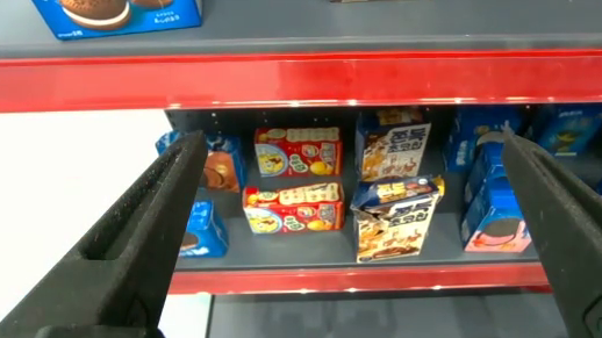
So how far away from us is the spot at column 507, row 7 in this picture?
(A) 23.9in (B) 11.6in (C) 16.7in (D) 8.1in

(B)

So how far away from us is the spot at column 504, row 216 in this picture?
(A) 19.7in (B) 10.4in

(A)

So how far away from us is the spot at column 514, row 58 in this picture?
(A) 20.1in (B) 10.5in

(B)

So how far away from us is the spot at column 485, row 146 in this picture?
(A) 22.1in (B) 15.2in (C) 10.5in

(A)

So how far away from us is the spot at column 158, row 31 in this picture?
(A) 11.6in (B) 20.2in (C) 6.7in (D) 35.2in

(A)

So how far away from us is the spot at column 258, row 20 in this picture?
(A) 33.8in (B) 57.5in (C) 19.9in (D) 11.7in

(D)

